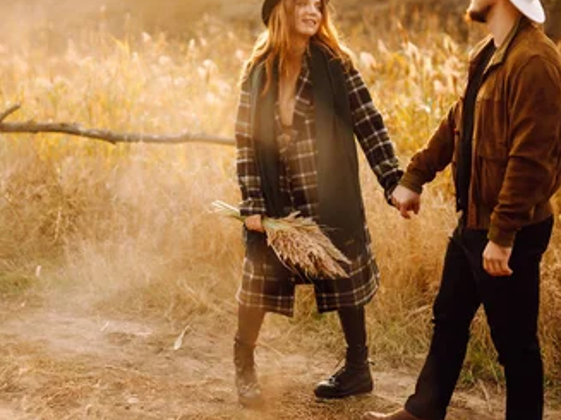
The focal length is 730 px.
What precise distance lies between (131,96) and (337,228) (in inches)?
140

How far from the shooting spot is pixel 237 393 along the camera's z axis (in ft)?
11.8

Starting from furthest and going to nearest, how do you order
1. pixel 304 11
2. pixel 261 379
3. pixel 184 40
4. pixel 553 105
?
1. pixel 184 40
2. pixel 261 379
3. pixel 304 11
4. pixel 553 105

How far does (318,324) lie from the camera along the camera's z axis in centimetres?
437

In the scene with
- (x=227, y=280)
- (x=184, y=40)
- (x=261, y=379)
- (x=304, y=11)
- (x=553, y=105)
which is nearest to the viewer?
(x=553, y=105)

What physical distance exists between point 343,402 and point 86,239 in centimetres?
244

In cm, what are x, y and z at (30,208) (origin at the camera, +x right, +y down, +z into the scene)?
(-188, -1, 537)

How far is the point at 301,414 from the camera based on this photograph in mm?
3518

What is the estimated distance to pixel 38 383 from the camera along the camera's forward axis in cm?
361

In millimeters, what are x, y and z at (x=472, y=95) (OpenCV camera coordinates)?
(730, -442, 2898)

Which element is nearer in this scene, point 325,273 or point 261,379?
point 325,273

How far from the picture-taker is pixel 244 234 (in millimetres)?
3540

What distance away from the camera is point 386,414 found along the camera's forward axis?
3.53 m

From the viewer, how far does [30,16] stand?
21719 millimetres

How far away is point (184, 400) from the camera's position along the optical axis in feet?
11.8

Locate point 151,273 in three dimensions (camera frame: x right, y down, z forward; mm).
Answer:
(-849, 419, 4797)

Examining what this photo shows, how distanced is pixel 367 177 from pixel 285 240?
2185 millimetres

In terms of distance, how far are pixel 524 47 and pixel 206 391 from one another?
2.18m

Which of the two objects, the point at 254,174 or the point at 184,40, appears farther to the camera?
the point at 184,40

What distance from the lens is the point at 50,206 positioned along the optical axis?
549cm

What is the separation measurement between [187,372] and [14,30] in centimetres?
1657

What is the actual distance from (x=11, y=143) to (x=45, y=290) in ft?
6.23

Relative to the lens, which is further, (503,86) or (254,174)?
(254,174)
